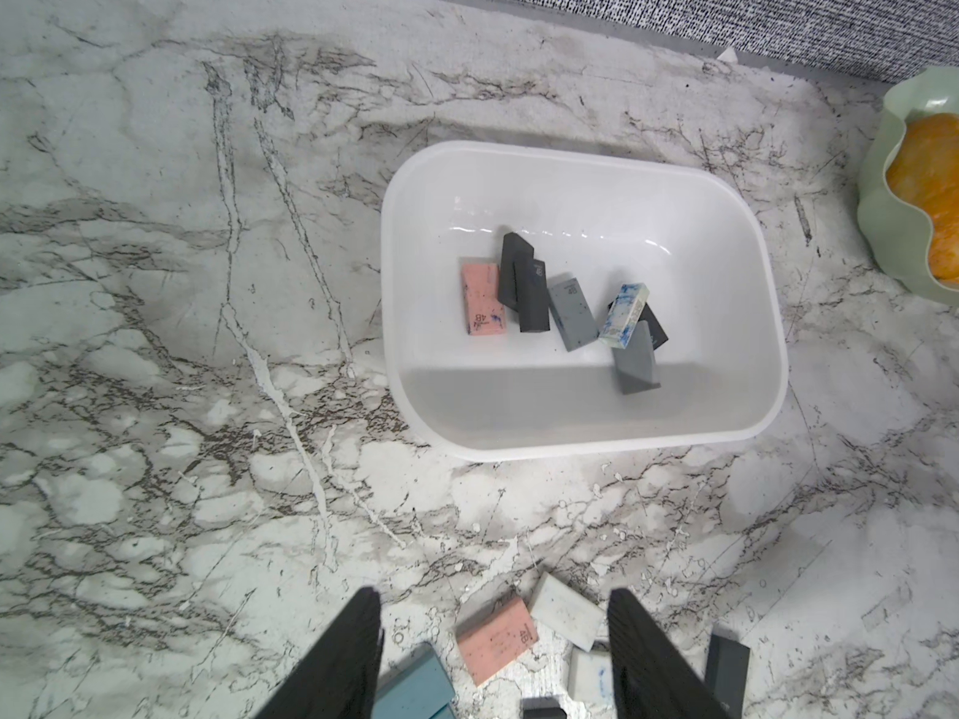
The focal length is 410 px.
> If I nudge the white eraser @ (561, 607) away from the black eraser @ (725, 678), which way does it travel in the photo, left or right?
left
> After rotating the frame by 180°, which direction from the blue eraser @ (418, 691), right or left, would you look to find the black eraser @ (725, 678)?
left
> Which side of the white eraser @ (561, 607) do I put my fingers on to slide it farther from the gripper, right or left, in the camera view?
left
